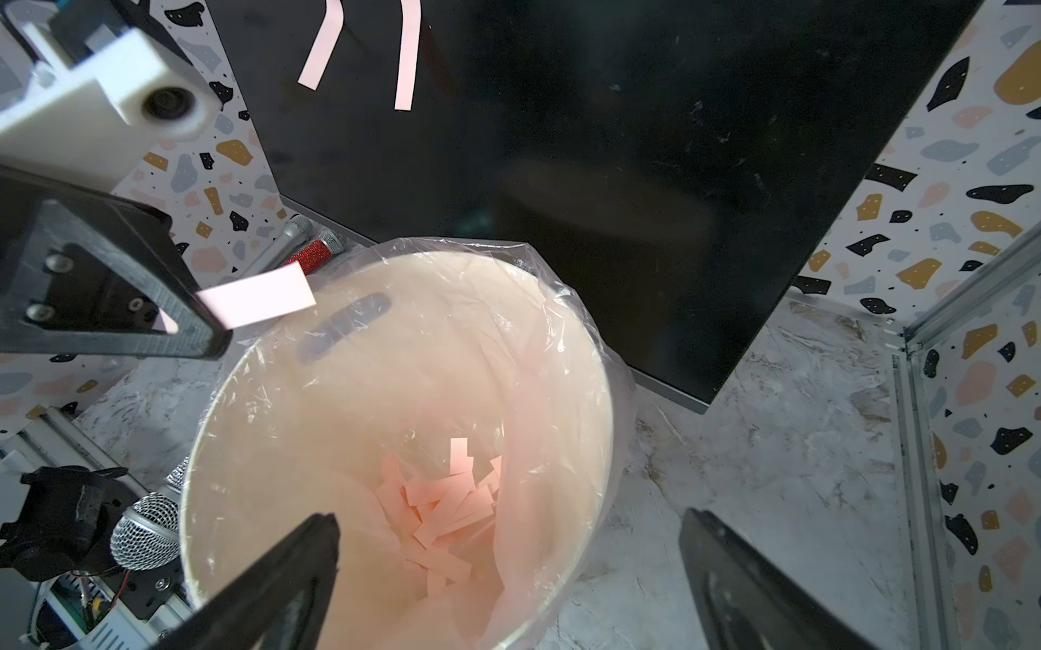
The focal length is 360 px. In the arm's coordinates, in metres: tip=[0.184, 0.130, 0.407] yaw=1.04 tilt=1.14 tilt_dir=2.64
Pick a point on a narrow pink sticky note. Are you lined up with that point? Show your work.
Narrow pink sticky note: at (331, 28)
Going straight down, the gripper lands at: (529, 579)
Offset right in the image ~ -0.156 m
Offset up in the image ~ 0.354 m
Image right, in the arm's axes = (cos(yaw), sin(yaw)) = (cos(1.04), sin(1.04)) = (0.506, 0.862)
Image up, in the arm's axes = (-sin(yaw), cos(yaw)) = (-0.862, 0.506)
Move = offset right * image right + offset up * image up = -0.156 * (0.506, 0.862) + 0.354 * (-0.862, 0.506) = (-0.384, 0.045) m
Goal = tip + move = (0.184, 0.130) + (-0.384, 0.045) = (-0.200, 0.175) m
Distance to move = sqrt((-0.384)**2 + 0.045**2) = 0.387 m
Lined up (within 0.02 m)? 0.387 >= 0.02, so no
